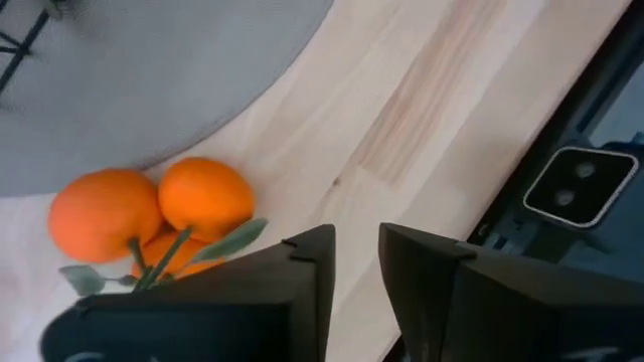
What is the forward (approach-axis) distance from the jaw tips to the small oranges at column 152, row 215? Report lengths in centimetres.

3.6

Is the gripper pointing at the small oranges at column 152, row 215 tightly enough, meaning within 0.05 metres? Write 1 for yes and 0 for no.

0

